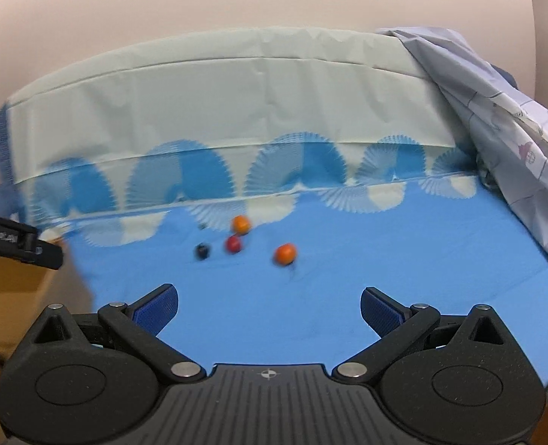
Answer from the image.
What is the distance between the camera and point (476, 122)? Looks like 25.7 inches.
distance from camera to point (210, 132)? Around 24.7 inches.
What distance separates point (339, 327) from the camera? Approximately 14.4 inches.
For the log: distance between point (476, 122) and point (161, 19)? Best guess: 37.7 inches.
Work out how far point (411, 273) is from the camera's viewpoint. It's about 17.6 inches away.
distance from camera to point (161, 19)? 22.9 inches, roughly.
